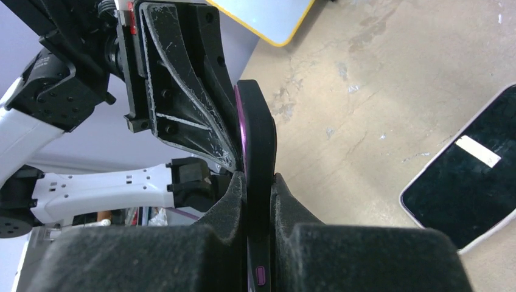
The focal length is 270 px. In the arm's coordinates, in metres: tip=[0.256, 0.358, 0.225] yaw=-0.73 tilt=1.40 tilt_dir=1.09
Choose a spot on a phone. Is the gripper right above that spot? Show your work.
Phone: at (457, 200)
Spot straight below the gripper: (425, 208)
Gap right in the picture ≈ 0.029 m
Gap up in the picture ≈ 0.004 m
Picture right, in the arm's axes = (cos(yaw), sin(yaw)) = (cos(-0.73), sin(-0.73)) = (0.745, -0.667)
Picture up, in the arm's axes = (-sin(yaw), cos(yaw)) = (0.667, 0.745)
Move = gap right · picture right + gap up · picture up = 0.029 · (0.745, -0.667) + 0.004 · (0.667, 0.745) = (0.024, -0.016) m
Goal = tip + move = (0.256, 0.358) + (0.024, -0.016) = (0.280, 0.342) m
Distance to move = √(0.024² + (-0.016)²) = 0.029 m
Lined up (within 0.02 m)? 0.029 ≥ 0.02, so no
